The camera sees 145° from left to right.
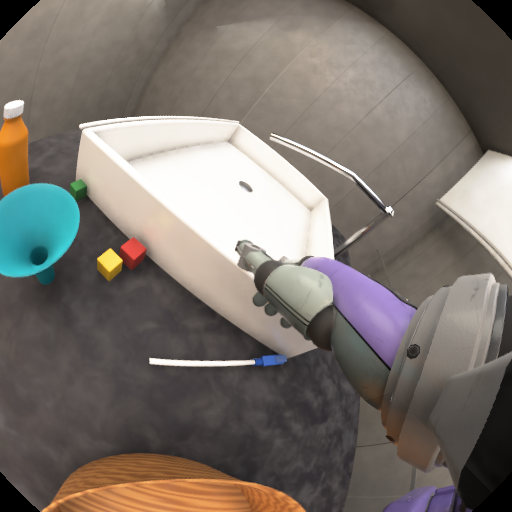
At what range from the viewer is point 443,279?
41.43 inches

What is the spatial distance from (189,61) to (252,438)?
7.691 ft

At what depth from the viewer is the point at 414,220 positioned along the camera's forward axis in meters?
1.43

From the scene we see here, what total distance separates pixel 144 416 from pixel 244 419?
141 mm

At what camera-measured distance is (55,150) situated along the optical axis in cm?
24.2

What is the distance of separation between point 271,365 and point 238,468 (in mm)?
187

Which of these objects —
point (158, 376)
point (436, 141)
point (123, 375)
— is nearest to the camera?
point (123, 375)

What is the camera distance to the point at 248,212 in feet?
1.74

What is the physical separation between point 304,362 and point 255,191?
1.703 feet

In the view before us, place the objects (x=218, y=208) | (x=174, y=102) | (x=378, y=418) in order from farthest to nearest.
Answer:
(x=174, y=102), (x=378, y=418), (x=218, y=208)

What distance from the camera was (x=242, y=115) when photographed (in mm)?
1403

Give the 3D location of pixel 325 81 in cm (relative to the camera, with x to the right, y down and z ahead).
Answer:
(53.2, -133.5, 106.9)

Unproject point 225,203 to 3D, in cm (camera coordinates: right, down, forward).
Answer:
(-7.6, -13.1, 48.7)

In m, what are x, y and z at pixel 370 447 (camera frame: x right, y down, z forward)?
(0.691, 1.155, 0.674)

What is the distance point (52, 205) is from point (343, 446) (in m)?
0.64

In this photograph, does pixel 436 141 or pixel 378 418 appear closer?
pixel 378 418

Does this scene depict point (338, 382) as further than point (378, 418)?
No

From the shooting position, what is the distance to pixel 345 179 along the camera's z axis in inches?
57.99

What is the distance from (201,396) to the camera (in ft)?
0.71

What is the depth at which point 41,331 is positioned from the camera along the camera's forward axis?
5.01 inches

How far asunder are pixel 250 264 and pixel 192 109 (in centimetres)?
198.2

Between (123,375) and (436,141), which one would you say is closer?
(123,375)

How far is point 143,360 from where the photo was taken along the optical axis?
0.20 meters
